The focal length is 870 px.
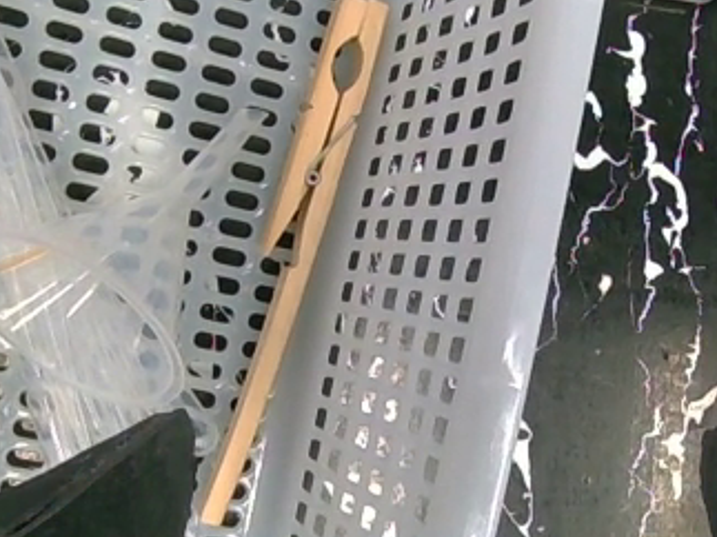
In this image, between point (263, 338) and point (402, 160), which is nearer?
point (402, 160)

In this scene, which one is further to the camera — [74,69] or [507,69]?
[74,69]

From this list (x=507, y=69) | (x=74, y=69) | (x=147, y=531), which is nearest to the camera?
(x=147, y=531)

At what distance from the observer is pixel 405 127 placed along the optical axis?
0.903ft

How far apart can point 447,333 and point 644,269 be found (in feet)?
0.450

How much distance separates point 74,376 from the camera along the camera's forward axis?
0.273m

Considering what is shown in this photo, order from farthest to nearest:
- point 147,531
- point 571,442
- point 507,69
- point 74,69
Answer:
point 571,442 > point 74,69 > point 507,69 > point 147,531

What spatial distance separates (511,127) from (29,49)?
0.514 ft

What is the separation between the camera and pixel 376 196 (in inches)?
10.98

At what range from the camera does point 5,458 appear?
10.96 inches

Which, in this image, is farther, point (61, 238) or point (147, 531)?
point (61, 238)

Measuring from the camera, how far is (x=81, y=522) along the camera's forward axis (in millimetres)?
104

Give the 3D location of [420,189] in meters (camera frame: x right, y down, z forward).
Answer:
(0.019, -0.023, 0.255)

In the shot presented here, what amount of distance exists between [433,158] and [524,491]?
13.8cm

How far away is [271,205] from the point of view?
29.9 centimetres

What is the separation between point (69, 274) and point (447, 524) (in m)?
0.137

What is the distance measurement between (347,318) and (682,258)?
14.2 cm

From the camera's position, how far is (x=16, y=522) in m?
0.095

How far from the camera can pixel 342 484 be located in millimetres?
257

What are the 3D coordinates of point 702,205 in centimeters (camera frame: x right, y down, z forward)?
(13.6, -2.5, 33.2)

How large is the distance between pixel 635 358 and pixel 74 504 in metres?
0.264

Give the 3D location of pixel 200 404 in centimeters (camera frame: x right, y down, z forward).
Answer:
(-5.1, 4.5, 29.2)

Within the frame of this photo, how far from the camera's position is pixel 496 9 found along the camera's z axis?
237 millimetres
